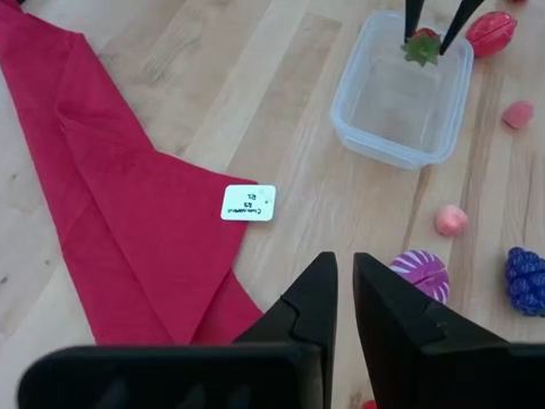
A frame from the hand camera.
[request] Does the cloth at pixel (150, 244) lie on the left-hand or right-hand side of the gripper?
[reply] left
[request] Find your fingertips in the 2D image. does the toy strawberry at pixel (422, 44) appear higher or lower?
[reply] higher
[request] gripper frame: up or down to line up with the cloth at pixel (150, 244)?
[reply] down
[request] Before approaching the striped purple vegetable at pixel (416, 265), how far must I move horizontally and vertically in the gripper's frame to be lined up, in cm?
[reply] right 7.4, down 9.3
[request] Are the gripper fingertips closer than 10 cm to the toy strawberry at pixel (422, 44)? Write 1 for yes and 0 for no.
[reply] 0
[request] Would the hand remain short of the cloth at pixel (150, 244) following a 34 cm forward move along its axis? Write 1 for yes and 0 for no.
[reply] 0
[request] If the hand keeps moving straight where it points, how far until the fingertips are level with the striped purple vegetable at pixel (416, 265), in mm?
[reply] 174
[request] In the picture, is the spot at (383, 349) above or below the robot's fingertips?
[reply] below
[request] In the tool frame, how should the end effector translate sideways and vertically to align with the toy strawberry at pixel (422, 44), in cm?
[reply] right 9.4, up 8.3
